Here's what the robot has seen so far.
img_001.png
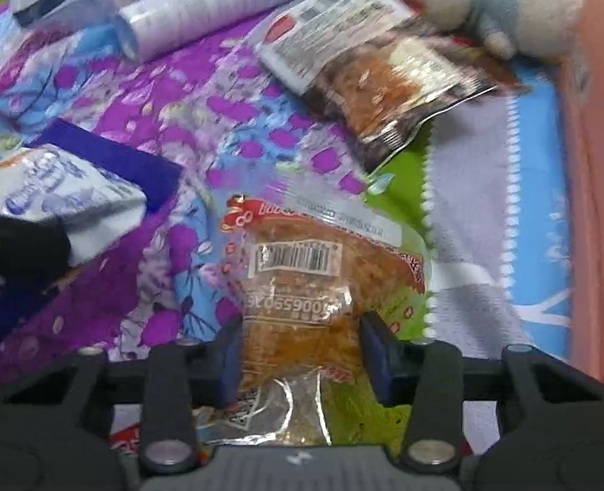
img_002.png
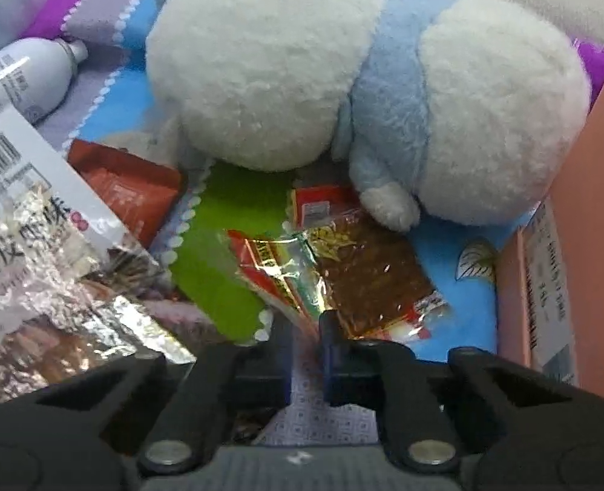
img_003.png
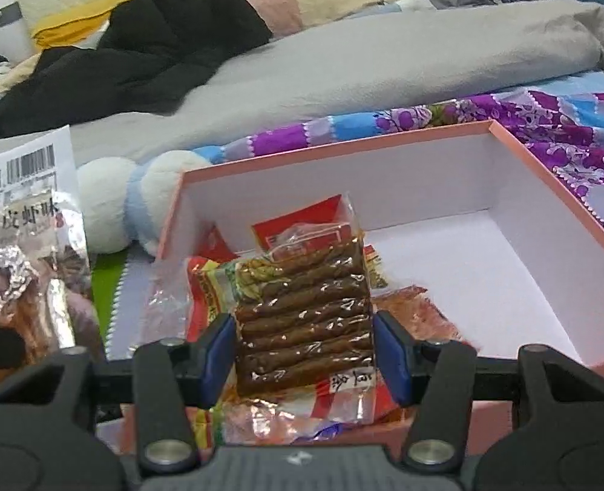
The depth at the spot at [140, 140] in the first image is 12 inches.
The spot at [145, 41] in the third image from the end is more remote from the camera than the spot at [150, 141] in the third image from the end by 2 inches.
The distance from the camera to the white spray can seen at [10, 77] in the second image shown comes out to 9 inches.
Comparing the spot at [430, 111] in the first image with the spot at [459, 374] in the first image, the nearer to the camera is the spot at [459, 374] in the first image.
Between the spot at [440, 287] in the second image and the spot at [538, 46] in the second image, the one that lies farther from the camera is the spot at [440, 287] in the second image.
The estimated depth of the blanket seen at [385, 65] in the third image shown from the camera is 29 inches.
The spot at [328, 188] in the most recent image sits 19 inches from the camera.
